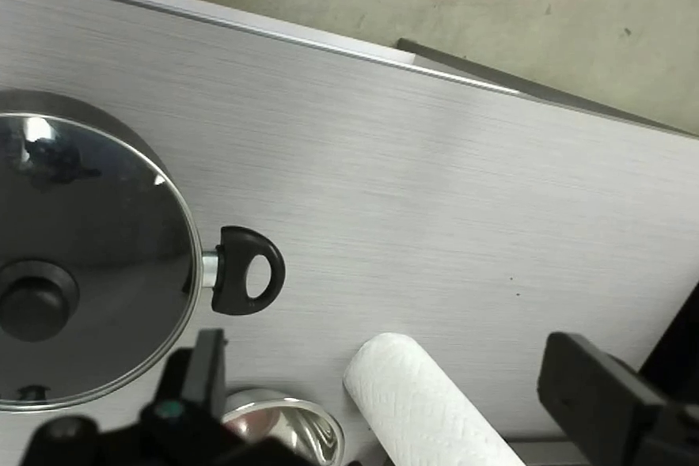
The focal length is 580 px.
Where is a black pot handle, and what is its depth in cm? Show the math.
Location: (244, 244)
Edges: (245, 314), (253, 231)
Apparent span = sqrt((253 - 245)^2 + (314 - 231)^2) = 83 px
True span ≈ 7.2 cm
Depth = focal length * true span / apparent span = 580 * 7.2 / 83 = 50.3 cm
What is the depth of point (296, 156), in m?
0.553
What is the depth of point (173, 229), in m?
0.443
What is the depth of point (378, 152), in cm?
57.5
